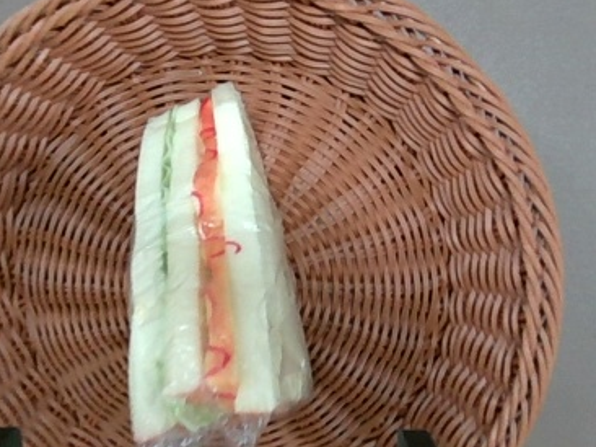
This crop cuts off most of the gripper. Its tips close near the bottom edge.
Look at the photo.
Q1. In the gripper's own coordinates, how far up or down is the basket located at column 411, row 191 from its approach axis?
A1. The up/down move of the end effector in its own frame that lines it up with the basket located at column 411, row 191 is 50 millimeters up.

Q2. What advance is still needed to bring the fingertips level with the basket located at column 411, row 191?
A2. In the gripper's forward direction, the gap from the tips to the basket located at column 411, row 191 measures 150 millimeters.

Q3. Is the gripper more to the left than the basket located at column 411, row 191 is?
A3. Yep

